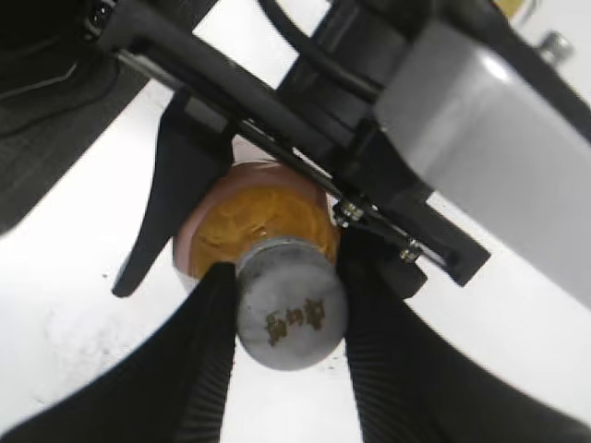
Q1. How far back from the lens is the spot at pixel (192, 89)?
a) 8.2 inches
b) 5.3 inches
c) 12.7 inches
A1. b

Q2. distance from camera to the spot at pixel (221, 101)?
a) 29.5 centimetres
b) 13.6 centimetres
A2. b

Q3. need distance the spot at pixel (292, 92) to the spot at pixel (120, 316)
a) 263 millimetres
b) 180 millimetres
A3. a

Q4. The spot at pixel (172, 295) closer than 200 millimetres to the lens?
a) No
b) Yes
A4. a

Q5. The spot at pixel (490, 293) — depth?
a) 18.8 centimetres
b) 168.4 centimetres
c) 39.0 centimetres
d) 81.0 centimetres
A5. c

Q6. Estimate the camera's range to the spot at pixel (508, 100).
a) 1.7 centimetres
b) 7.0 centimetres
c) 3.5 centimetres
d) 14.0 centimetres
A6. b

